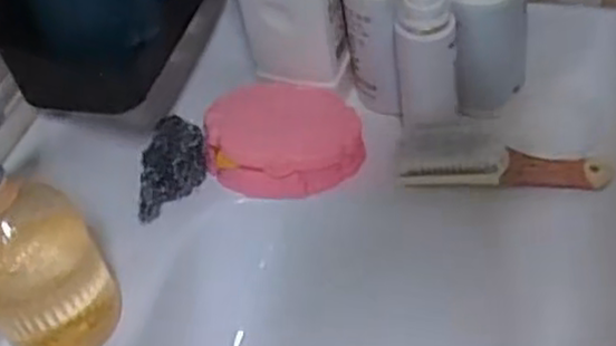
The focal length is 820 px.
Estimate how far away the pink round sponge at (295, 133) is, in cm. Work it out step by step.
Endpoints: (206, 142), (365, 143)
Real size ~ 12.8 cm
Size in pixels = sqrt((365 - 206)**2 + (143 - 142)**2) = 159 px
Depth = focal length * real size / size in pixels = 820 * 12.8 / 159 = 66.0 cm
